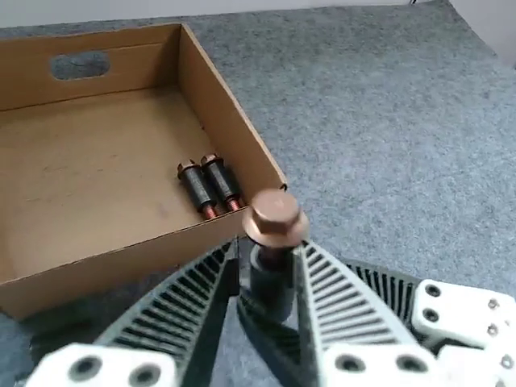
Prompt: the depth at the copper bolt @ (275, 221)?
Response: about 0.106m

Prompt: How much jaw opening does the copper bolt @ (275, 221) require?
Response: about 0.020m

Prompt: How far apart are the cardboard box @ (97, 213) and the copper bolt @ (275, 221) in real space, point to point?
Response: about 0.217m

